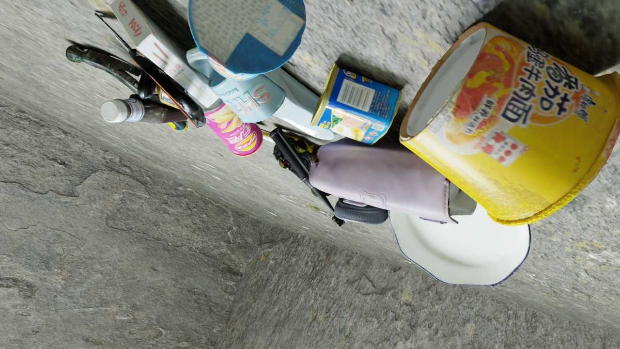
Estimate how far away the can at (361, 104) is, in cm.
52.9
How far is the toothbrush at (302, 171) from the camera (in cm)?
80.0
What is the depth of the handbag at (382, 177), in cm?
59.9
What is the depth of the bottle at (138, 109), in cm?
79.1
